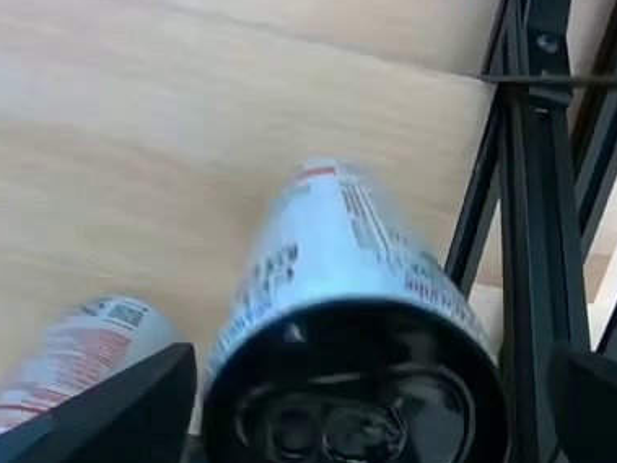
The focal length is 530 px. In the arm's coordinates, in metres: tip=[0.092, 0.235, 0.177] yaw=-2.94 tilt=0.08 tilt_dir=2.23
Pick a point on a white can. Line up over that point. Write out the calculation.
White can: pixel (350, 396)
Where the gripper would land: (379, 373)
Offset right in the image ≈ -0.007 m
Offset up in the image ≈ 0.004 m
Image right, in the arm's axes = (cos(yaw), sin(yaw)) = (cos(-2.94), sin(-2.94)) = (-0.980, -0.200)
Image up, in the arm's axes = (-sin(yaw), cos(yaw)) = (0.200, -0.980)
Move = offset right × image right + offset up × image up = -0.007 × (-0.980, -0.200) + 0.004 × (0.200, -0.980) = (0.008, -0.003) m
New position = tip + move = (0.092, 0.235) + (0.008, -0.003) = (0.100, 0.232) m
Length of the move = √(0.008² + (-0.003)²) = 0.009 m
Already lined up (within 0.02 m)? 0.009 < 0.02, so yes
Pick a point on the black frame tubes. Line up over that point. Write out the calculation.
Black frame tubes: pixel (528, 284)
Where the gripper would land: (379, 373)
Offset right in the image ≈ 0.060 m
Offset up in the image ≈ -0.012 m, after correcting for the viewing angle (in raw pixels, the point is above the landing spot)
Image right, in the arm's axes = (cos(yaw), sin(yaw)) = (cos(-2.94), sin(-2.94)) = (-0.980, -0.200)
Image up, in the arm's axes = (-sin(yaw), cos(yaw)) = (0.200, -0.980)
Move = offset right × image right + offset up × image up = 0.060 × (-0.980, -0.200) + (-0.012) × (0.200, -0.980) = (-0.061, 0.000) m
New position = tip + move = (0.092, 0.235) + (-0.061, 0.000) = (0.031, 0.235) m
Length of the move = √((-0.061)² + 0.000²) = 0.061 m
Already lined up (within 0.02 m)? 0.061 ≥ 0.02, so no
